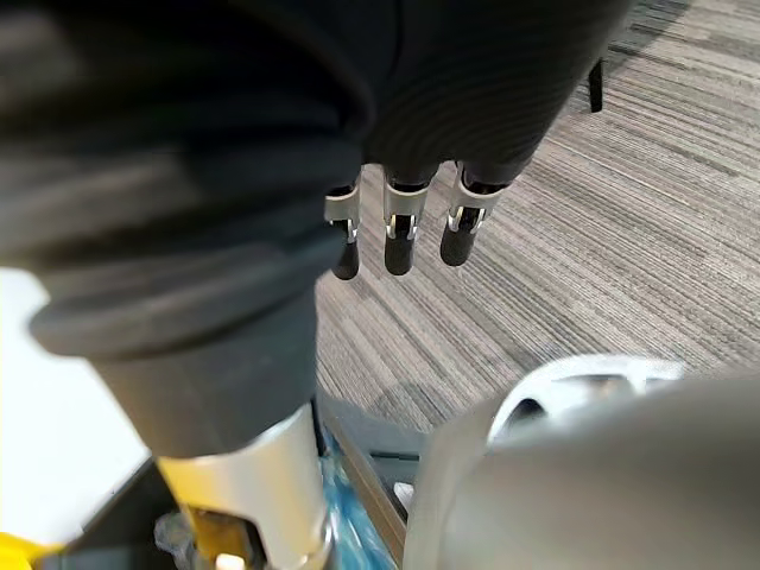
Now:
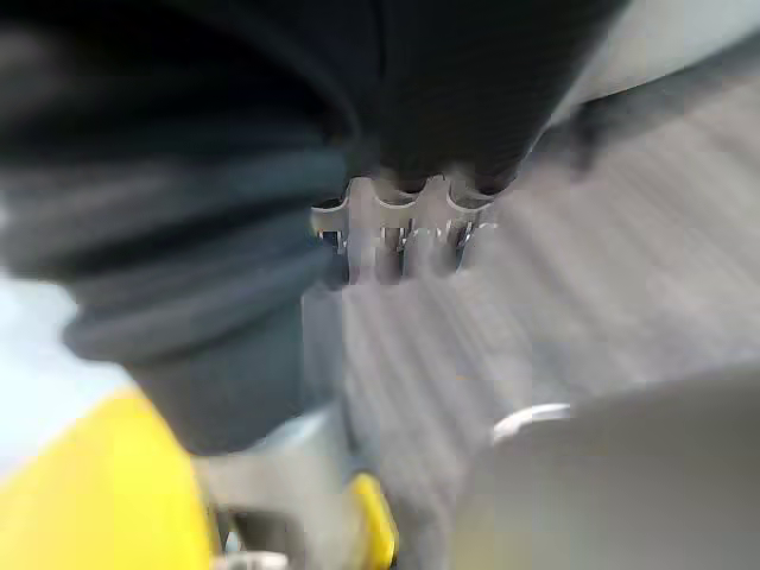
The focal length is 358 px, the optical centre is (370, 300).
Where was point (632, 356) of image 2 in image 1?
[745, 257]
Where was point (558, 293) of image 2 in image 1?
[638, 221]
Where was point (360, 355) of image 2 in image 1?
[441, 344]
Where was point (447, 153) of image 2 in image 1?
on the gripper
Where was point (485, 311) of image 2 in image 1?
[564, 261]
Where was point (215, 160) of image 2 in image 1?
on the gripper
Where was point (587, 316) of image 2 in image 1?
[679, 233]
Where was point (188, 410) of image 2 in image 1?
on the gripper
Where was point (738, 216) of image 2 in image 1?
out of view
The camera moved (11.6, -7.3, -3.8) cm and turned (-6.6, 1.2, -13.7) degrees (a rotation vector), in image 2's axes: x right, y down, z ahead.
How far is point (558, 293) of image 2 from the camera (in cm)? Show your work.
Same point in image 1: (638, 221)
Lens distortion: small
Without the rotation = (638, 221) rotated by (6.6, -1.2, 13.7) degrees = (648, 245)
Shift in x = 648 − 558 = 90 px
Pixels from centre = 648 − 370 = 278 px
Depth = (focal length × move right − pixels from centre × move ahead) / shift = (358 × 11.6 − 278 × (-3.8)) / 90 = (4152.8 − (-1056.4)) / 90 = 5209.2 / 90 = 57.9 cm
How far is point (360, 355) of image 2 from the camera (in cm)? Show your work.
Same point in image 1: (441, 344)
Lens distortion: small
Without the rotation = (441, 344) rotated by (6.6, -1.2, 13.7) degrees = (425, 317)
Shift in x = 425 − 360 = 65 px
Pixels from centre = 425 − 370 = 55 px
Depth = (focal length × move right − pixels from centre × move ahead) / shift = (358 × 11.6 − 55 × (-3.8)) / 65 = (4152.8 − (-209)) / 65 = 4361.8 / 65 = 67.1 cm
